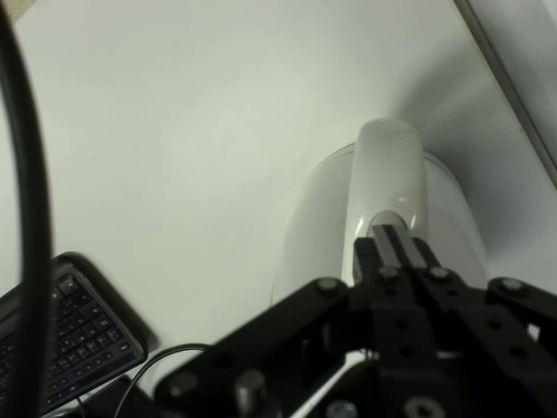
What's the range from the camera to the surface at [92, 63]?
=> About 44.7 centimetres.
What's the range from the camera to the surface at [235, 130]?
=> About 43.8 centimetres.
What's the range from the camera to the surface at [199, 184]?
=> About 47.1 centimetres.
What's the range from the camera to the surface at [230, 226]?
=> About 48.2 centimetres.
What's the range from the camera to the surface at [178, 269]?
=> About 52.1 centimetres.
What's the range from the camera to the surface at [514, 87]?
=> About 36.3 centimetres.
